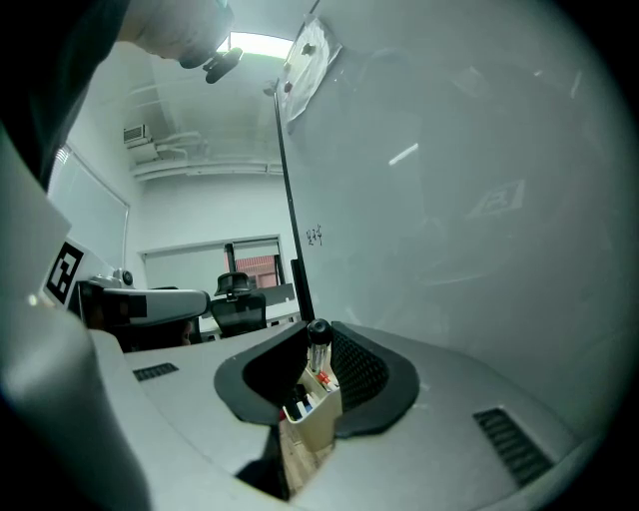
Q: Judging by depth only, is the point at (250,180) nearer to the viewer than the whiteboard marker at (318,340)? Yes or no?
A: No.
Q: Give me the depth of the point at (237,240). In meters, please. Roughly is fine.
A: 2.14 m.
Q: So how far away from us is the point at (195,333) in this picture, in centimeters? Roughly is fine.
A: 92 cm.
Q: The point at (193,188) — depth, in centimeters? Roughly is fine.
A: 188 cm.
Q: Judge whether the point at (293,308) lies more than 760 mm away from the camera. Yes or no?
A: Yes.
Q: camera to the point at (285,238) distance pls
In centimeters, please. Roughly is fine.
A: 244 cm.
